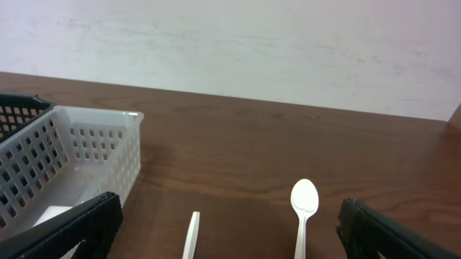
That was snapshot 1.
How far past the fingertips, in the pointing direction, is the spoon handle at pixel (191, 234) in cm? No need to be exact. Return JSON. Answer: {"result_cm": 12}
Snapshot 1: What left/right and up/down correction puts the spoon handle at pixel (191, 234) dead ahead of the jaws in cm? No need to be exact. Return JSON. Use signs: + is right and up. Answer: {"right_cm": -4, "up_cm": -15}
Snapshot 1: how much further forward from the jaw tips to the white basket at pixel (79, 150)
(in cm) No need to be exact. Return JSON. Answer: {"result_cm": 23}
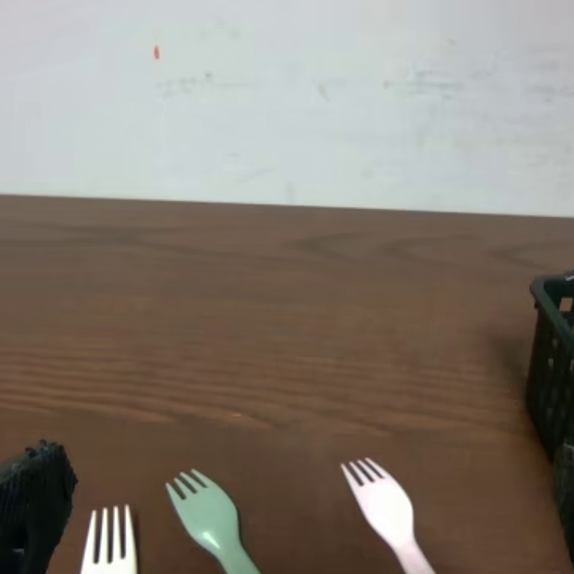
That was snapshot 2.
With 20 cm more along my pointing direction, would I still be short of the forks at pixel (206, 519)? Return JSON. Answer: {"result": false}
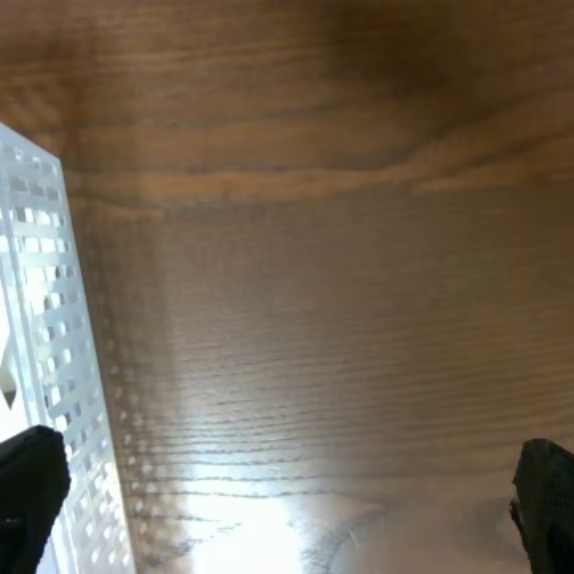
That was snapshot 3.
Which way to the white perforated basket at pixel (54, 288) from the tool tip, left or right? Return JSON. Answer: {"result": "left"}
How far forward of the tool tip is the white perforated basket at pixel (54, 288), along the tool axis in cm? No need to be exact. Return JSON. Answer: {"result_cm": 15}
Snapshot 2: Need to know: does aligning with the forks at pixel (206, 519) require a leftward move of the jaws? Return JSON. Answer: {"result": true}
